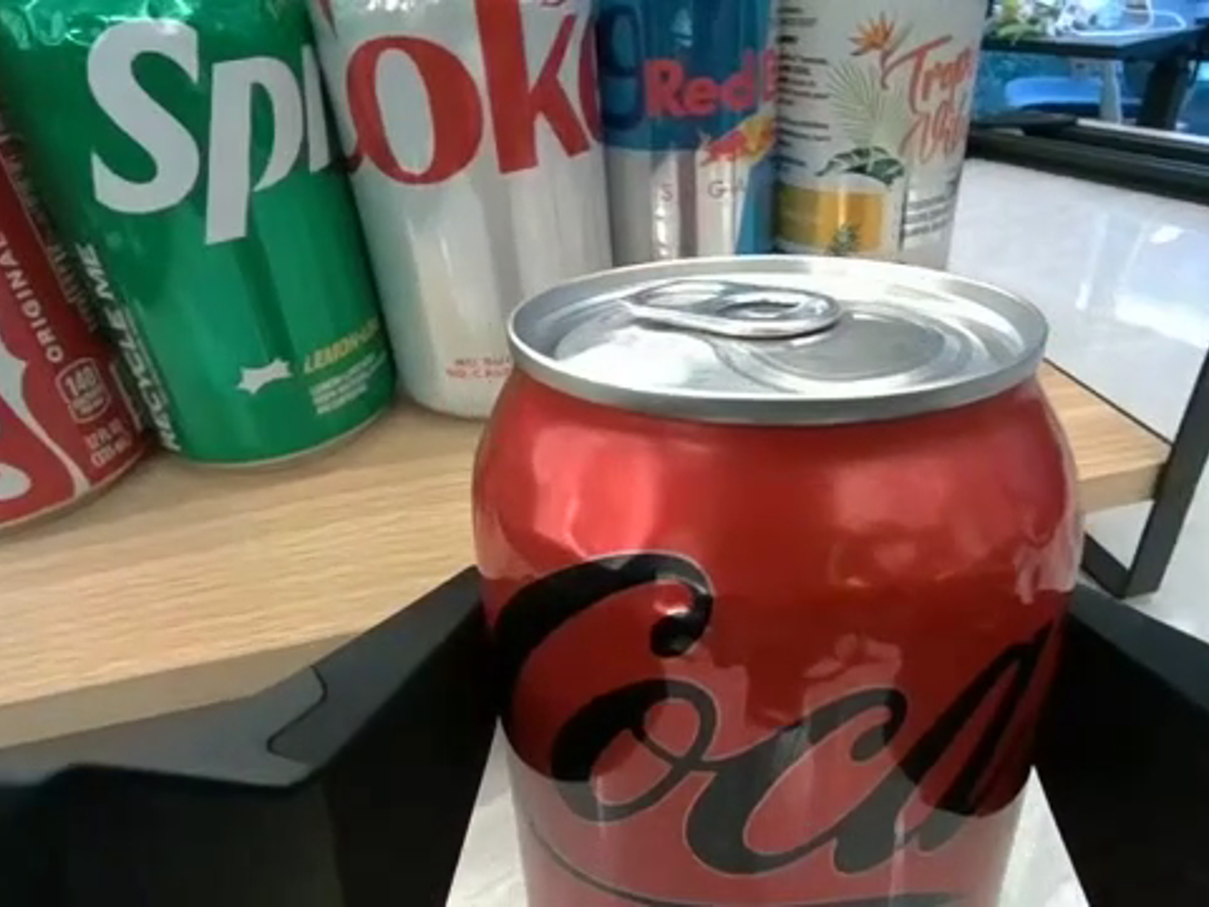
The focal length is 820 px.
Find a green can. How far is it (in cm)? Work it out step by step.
Position in the image: (164, 91)
Edge pixels: (73, 243), (342, 177)
Span in the image = sqrt((342 - 73)**2 + (243 - 177)**2) = 277 px
Real span ~ 5.9 cm
Depth = focal length * real span / span in the image = 820 * 5.9 / 277 = 17.5 cm
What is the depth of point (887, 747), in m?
0.071
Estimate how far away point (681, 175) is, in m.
0.211
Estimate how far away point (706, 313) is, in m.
0.080
